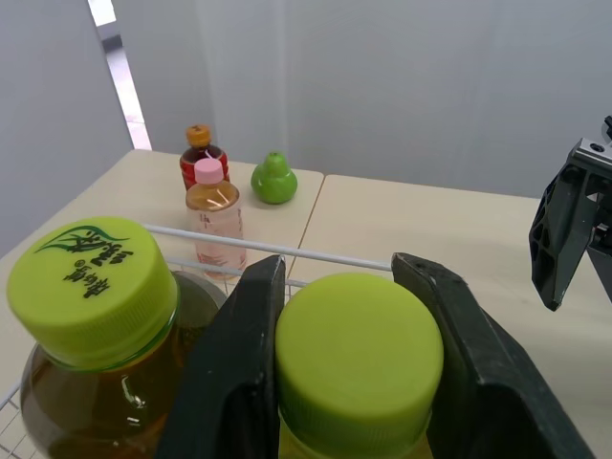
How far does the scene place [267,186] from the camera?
22.42 inches

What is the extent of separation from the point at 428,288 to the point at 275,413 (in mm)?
38

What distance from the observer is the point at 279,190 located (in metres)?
0.571

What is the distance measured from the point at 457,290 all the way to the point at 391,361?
0.022 meters

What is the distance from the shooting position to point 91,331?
71 mm

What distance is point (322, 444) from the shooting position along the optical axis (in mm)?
65

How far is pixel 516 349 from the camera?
0.062m

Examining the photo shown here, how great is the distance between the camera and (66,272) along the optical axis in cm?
7.6

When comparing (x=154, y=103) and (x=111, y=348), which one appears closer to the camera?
(x=111, y=348)

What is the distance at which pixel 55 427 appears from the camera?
0.094 meters

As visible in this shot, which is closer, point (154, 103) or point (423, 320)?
point (423, 320)

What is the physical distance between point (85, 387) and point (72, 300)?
31 mm

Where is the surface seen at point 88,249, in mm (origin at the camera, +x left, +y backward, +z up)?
(47, -81, -4)

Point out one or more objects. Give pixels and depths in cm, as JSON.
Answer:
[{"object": "green-capped bottle", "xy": [91, 278], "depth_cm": 7.6}]

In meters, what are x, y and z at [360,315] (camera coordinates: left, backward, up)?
(-0.010, -0.070, -0.016)

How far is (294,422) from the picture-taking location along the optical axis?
0.067 meters

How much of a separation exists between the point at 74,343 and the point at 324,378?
4.9 centimetres

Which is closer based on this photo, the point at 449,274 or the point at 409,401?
the point at 409,401
